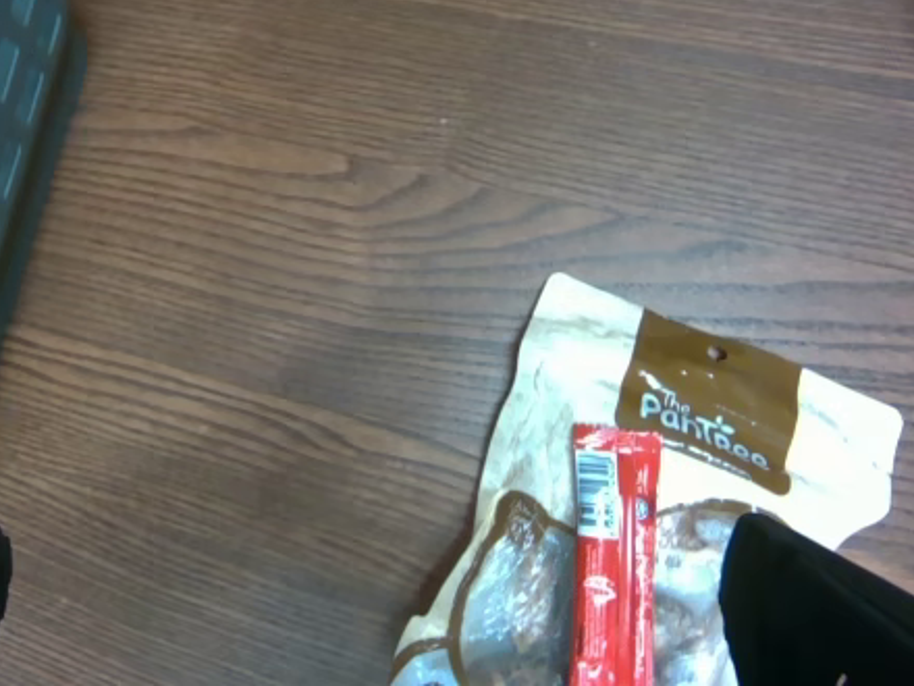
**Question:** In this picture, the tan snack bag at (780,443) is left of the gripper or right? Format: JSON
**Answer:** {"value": "right"}

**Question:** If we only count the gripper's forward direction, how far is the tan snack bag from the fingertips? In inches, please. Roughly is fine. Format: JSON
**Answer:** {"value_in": 6}

